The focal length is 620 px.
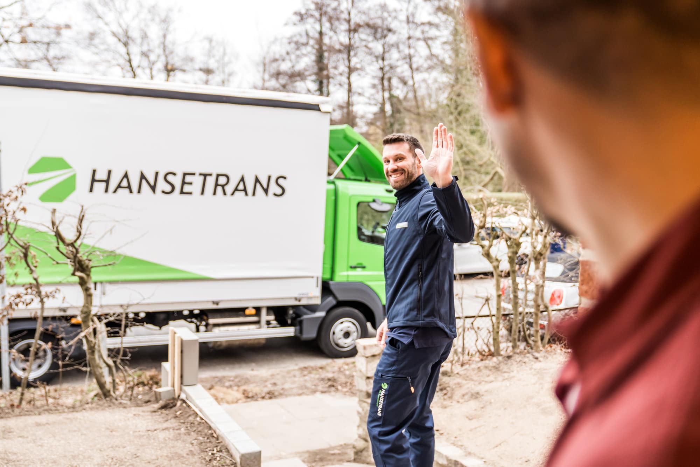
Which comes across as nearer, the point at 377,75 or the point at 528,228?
the point at 528,228

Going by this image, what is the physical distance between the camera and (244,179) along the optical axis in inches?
323

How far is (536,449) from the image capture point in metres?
4.70

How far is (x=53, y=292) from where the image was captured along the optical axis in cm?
588

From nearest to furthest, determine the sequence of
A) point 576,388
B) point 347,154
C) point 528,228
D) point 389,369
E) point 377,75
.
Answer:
point 576,388 < point 389,369 < point 528,228 < point 347,154 < point 377,75

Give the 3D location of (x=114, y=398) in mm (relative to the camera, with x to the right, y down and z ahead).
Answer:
(-2185, 1525, 5773)

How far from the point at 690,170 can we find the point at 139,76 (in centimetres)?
1993

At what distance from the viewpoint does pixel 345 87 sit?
2172 centimetres

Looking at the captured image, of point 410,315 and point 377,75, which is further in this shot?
point 377,75

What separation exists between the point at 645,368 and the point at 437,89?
826 inches

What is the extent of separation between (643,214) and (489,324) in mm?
7897

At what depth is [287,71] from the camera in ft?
69.7

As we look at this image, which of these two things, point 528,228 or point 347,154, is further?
point 347,154

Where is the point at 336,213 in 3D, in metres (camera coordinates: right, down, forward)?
(-0.20, -0.29, 8.93)

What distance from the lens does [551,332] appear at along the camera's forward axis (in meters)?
7.12

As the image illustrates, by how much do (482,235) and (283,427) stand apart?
3061 millimetres

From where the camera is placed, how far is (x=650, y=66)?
448mm

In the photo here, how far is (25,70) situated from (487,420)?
20.1 feet

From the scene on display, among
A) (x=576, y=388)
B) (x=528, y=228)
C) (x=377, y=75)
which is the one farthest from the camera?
(x=377, y=75)

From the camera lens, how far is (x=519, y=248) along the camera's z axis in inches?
273

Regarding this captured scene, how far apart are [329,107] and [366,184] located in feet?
4.32

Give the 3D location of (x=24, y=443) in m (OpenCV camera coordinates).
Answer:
(-2.34, 1.51, 4.47)

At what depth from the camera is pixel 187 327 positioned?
829cm
